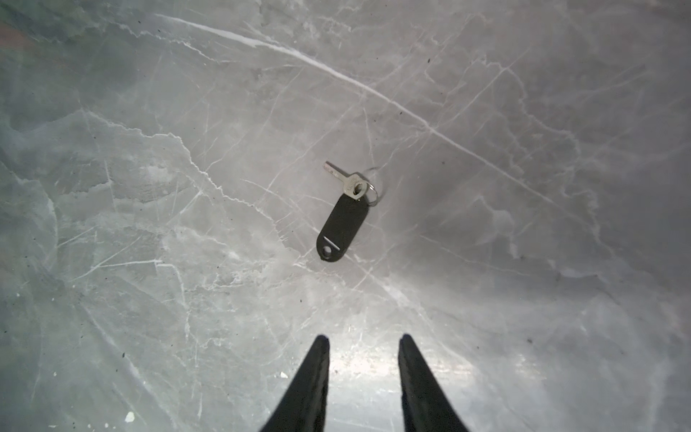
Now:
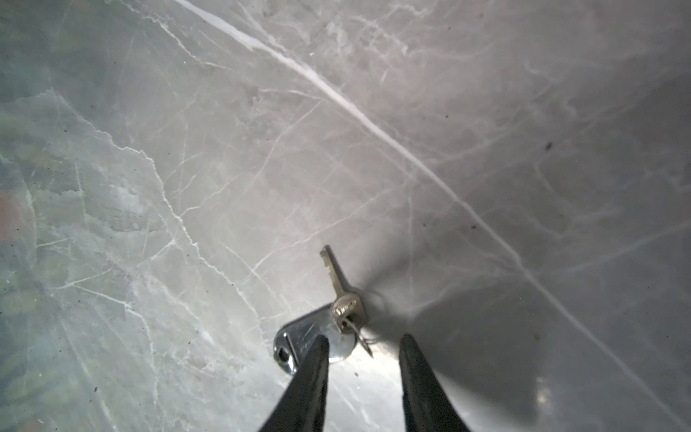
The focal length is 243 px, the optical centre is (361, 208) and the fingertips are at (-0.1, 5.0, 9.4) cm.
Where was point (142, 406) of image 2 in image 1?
[174, 345]
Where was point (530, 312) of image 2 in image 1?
[437, 149]
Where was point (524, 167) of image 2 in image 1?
[419, 74]
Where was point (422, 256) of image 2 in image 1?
[376, 139]
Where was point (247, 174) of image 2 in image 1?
[257, 125]
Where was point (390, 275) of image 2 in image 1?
[359, 157]
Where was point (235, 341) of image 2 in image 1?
[257, 248]
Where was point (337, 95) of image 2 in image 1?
[314, 61]
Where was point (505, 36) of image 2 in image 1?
[399, 13]
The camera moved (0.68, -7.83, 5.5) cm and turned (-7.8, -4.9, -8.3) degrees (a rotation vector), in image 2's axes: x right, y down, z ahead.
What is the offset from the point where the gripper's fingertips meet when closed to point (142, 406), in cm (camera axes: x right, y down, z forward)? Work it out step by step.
Match in image 1: (174, 345)
Lens distortion: small
Without the rotation = (174, 345) rotated by (7.8, 4.9, 8.3) degrees = (201, 275)
Shift in y = 275 − 406 = -131 px
Pixels from centre = 275 − 208 = 67 px
Depth = (focal length × move down − pixels from centre × move ahead) ÷ shift = (243 × (-7.83) − 67 × 5.5) ÷ (-131) = (-1902.69 − 368.5) ÷ (-131) = -2271.19 ÷ (-131) = 17.3 cm
Right of the camera ≈ -15.7 cm
Down from the camera ≈ 13.2 cm
Offset = (right, down, depth) − fingertips = (-15.7, 13.2, 17.3) − (-0.1, 5.0, 9.4) = (-15.6, 8.2, 7.9) cm
If I closed now, would that point be between the fingertips? no
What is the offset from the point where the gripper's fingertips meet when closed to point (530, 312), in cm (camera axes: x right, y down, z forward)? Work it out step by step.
Match in image 1: (437, 149)
Lens distortion: small
Without the rotation = (437, 149) rotated by (7.8, 4.9, 8.3) degrees = (475, 124)
Shift in y = 124 − 312 = -188 px
Pixels from centre = 124 − 208 = -84 px
Depth = (focal length × move down − pixels from centre × move ahead) ÷ shift = (243 × (-7.83) − (-84) × 5.5) ÷ (-188) = (-1902.69 − (-462)) ÷ (-188) = -1440.69 ÷ (-188) = 7.7 cm
Right of the camera ≈ 5.3 cm
Down from the camera ≈ 3.1 cm
Offset = (right, down, depth) − fingertips = (5.3, 3.1, 7.7) − (-0.1, 5.0, 9.4) = (5.4, -1.9, -1.7) cm
If I closed now, would that point be between the fingertips? no
